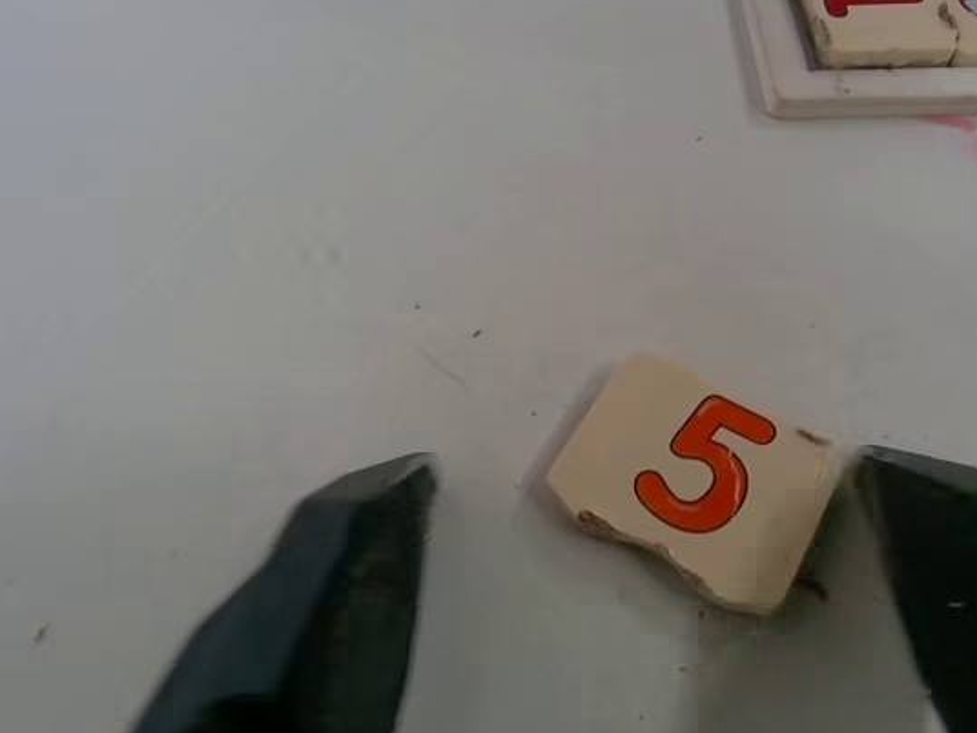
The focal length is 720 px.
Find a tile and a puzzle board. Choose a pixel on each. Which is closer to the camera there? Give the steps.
Tile: pixel (673, 469), depth ≈ 9.8 cm
Puzzle board: pixel (879, 37), depth ≈ 14.0 cm
Depths: 9.8 < 14.0
Closer: tile
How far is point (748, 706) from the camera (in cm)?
8.8
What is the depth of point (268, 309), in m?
0.116
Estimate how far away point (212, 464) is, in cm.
10.3
